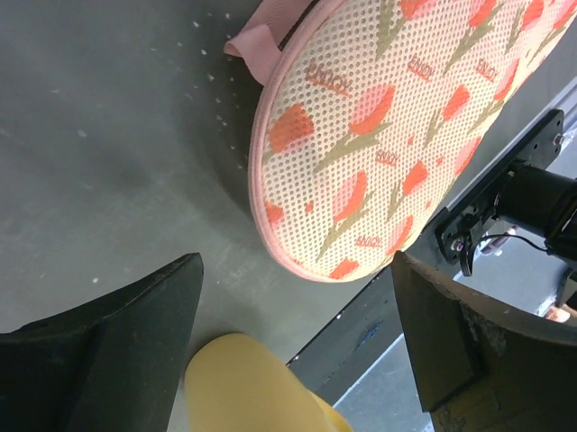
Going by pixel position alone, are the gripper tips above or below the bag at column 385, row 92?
Below
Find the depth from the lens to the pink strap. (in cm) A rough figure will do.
16 centimeters
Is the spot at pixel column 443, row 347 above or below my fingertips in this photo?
Below
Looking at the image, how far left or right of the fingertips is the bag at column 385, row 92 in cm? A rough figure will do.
Right by 4 centimeters
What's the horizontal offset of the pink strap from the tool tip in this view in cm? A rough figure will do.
Left by 2 centimeters
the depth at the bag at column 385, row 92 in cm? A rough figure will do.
17 centimeters
